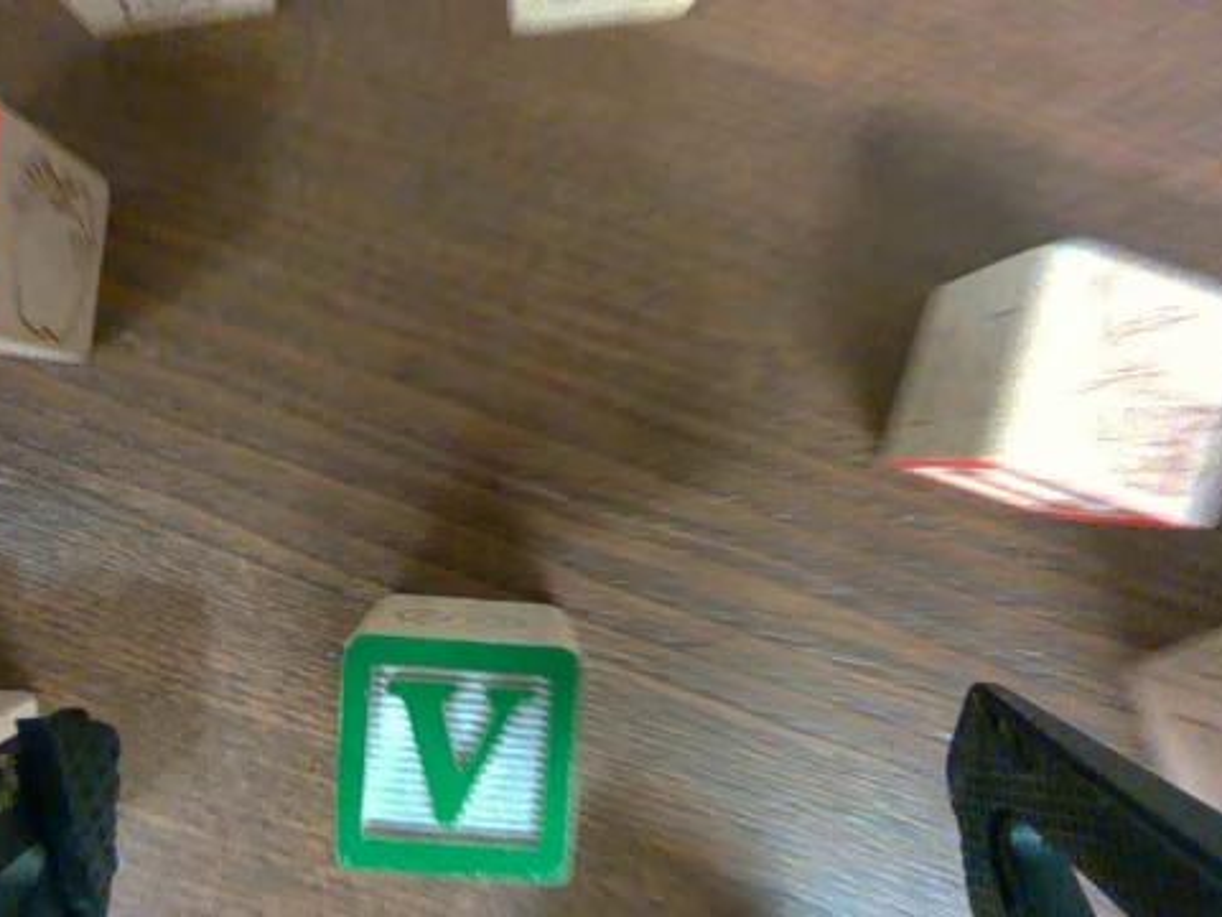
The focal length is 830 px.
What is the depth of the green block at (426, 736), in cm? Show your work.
True size ≈ 3.0 cm
Opposite edges: (339, 732), (575, 745)
Size in pixels = √((575 - 339)² + (745 - 732)²) = 236 px
Distance from the camera = focal length × true size / size in pixels = 830 × 3.0 / 236 = 10.6 cm
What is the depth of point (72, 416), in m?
0.136
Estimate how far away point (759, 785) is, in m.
0.135
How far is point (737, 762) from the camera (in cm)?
13.5
